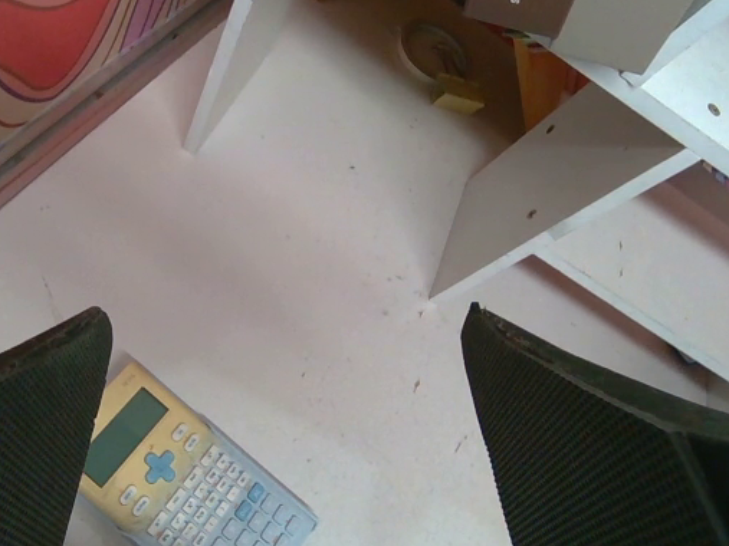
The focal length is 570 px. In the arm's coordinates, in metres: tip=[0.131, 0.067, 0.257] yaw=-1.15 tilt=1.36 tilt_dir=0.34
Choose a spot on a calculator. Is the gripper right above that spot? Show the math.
Calculator: pixel (187, 496)
Going straight down, the gripper lands at: (148, 441)
Gap right in the image ≈ 0.027 m
Gap up in the image ≈ -0.031 m
Image right, in the arm's axes = (cos(yaw), sin(yaw)) = (cos(-1.15), sin(-1.15)) = (0.408, -0.913)
Image up, in the arm's axes = (-sin(yaw), cos(yaw)) = (0.913, 0.408)
Move = gap right × image right + gap up × image up = 0.027 × (0.408, -0.913) + (-0.031) × (0.913, 0.408) = (-0.017, -0.037) m
New position = tip + move = (0.131, 0.067) + (-0.017, -0.037) = (0.114, 0.030) m
Length of the move = √((-0.017)² + (-0.037)²) = 0.041 m
Lined up (within 0.02 m)? 0.041 ≥ 0.02, so no
